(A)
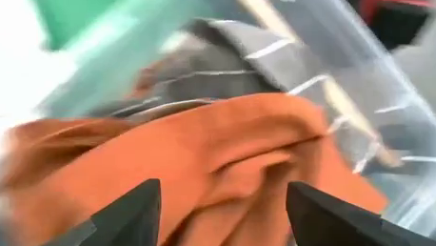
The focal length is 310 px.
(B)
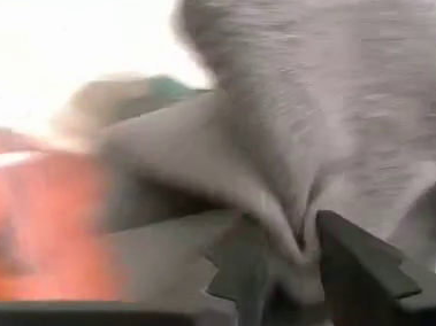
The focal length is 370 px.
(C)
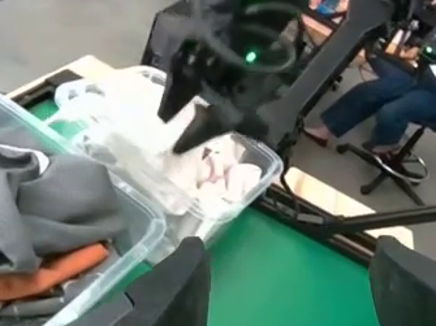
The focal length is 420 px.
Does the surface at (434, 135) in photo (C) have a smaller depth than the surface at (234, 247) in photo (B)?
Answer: no
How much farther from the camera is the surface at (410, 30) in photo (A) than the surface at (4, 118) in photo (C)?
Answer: 0.445 m
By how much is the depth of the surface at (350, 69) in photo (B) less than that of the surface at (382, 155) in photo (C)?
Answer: 2.618 m
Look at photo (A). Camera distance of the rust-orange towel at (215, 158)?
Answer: 0.177 m
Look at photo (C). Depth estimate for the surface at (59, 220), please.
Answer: 0.357 m
